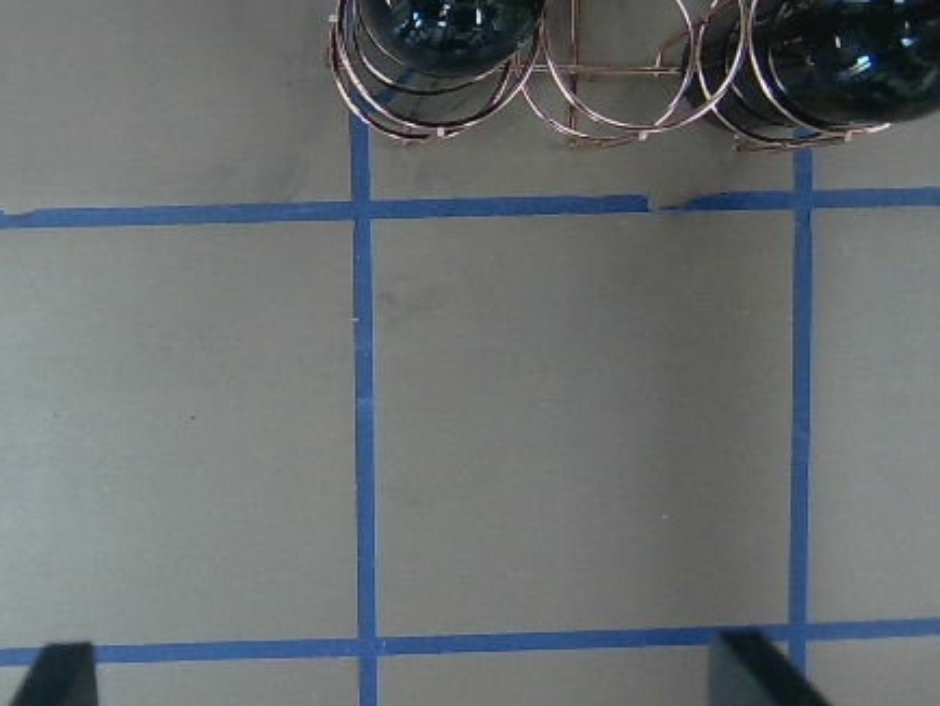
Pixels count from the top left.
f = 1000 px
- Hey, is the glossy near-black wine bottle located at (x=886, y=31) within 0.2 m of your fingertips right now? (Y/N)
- N
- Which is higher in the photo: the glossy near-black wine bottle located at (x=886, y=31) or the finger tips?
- the glossy near-black wine bottle located at (x=886, y=31)
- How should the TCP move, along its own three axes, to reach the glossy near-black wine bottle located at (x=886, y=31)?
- right: 0.191 m, then up: 0.133 m, then forward: 0.211 m
